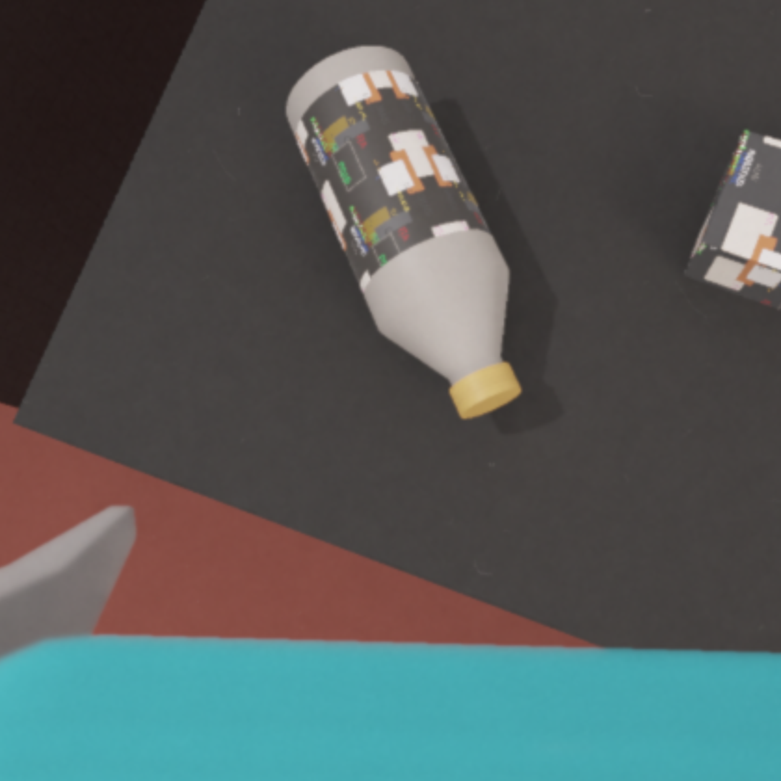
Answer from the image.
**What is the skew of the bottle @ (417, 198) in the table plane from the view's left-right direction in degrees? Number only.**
67

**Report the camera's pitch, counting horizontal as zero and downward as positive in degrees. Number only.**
74

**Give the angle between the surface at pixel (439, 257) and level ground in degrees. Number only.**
9

